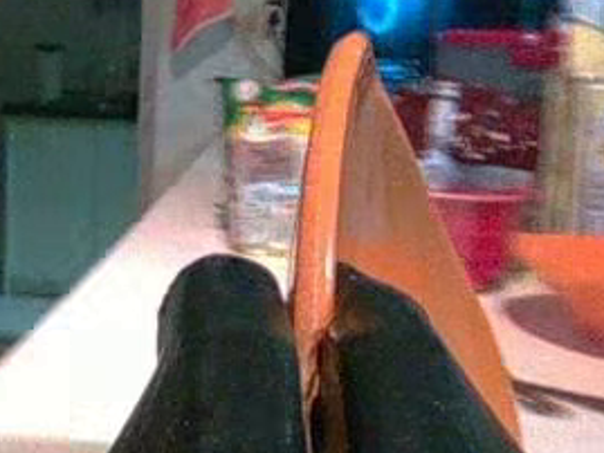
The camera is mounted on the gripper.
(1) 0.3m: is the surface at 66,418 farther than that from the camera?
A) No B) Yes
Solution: B
